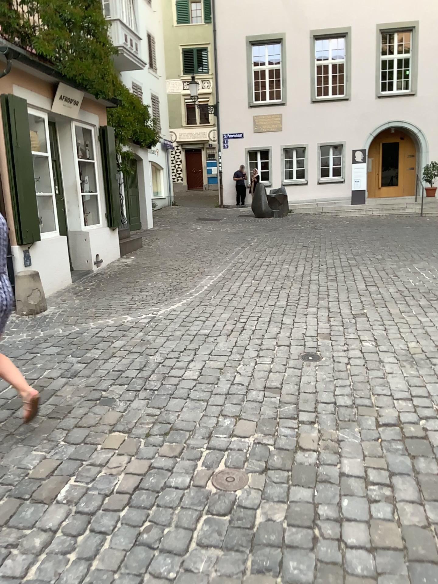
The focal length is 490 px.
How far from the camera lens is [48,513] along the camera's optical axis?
2279 mm

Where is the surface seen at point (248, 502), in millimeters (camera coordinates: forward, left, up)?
(2326, -137, -1010)

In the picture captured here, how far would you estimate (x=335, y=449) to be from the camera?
2.73m

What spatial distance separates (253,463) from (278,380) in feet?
3.51

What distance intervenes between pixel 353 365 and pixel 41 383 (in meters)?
2.43

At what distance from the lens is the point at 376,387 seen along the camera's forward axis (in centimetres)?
345

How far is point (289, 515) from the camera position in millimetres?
2217

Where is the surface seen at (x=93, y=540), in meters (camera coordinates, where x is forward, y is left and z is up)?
(2.10, 0.55, -1.08)

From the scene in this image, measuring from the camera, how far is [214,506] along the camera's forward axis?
2.30 metres

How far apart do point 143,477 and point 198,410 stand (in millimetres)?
757

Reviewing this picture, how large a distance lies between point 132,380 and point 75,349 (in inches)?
37.2

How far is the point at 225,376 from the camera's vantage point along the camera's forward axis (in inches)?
148

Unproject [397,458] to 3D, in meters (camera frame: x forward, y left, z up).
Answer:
(2.63, -0.95, -0.91)

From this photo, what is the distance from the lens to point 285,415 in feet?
10.3

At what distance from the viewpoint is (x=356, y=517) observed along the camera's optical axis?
7.18 feet

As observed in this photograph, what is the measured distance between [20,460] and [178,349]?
184 cm

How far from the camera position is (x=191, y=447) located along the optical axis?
2.81 metres
